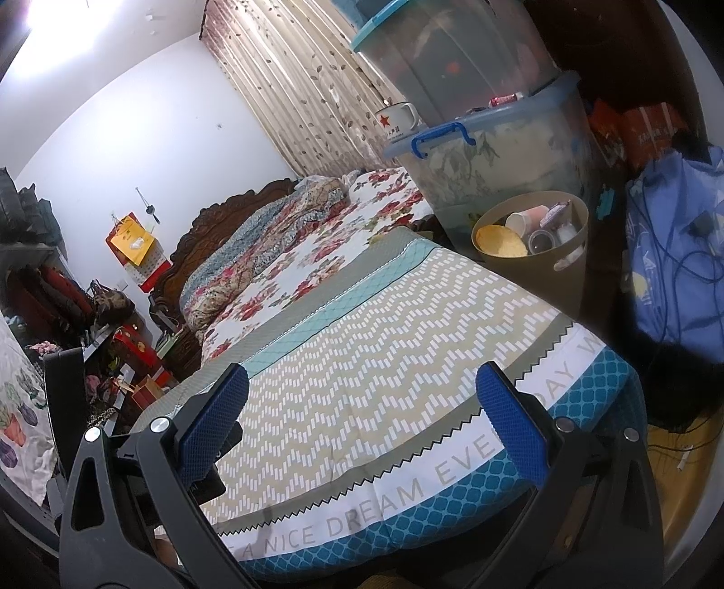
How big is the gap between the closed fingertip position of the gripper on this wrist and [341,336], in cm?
30.8

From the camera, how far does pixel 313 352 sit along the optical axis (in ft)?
1.449

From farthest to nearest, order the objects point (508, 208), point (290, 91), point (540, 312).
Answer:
point (290, 91)
point (508, 208)
point (540, 312)

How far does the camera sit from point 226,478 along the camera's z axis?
0.289 metres

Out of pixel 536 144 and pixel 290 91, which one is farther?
pixel 290 91

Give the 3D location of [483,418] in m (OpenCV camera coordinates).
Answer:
(0.105, 0.108, 0.206)

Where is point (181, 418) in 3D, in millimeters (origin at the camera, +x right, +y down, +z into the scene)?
(-57, 40, 69)

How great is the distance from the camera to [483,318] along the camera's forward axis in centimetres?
29.9

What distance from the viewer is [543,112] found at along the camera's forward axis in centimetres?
32.2

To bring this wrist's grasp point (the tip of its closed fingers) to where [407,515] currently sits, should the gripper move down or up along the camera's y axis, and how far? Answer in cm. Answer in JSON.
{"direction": "down", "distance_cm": 14.0}

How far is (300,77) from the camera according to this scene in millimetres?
1470

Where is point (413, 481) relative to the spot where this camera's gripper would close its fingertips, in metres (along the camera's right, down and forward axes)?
(0.043, 0.121, 0.062)

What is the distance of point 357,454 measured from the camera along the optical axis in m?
0.243

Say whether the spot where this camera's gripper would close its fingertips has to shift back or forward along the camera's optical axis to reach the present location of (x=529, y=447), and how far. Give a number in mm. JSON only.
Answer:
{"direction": "back", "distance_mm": 68}

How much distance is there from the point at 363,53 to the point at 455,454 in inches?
31.55

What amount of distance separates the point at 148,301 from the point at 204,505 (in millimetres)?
2417

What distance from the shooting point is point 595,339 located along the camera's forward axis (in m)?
0.184

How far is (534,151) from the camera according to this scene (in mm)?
392

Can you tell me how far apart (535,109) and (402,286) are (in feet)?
1.293

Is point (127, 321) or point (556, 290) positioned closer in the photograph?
point (556, 290)

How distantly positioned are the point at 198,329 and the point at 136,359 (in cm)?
86.5

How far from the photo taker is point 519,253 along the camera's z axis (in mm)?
377

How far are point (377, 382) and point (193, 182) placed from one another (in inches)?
102.51

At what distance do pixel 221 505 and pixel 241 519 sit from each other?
0.174 feet

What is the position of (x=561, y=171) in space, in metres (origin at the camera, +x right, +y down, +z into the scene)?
(0.383, -0.230, 0.396)

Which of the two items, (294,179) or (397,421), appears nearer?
(397,421)

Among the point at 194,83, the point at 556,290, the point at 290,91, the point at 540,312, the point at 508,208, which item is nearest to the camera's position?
the point at 540,312
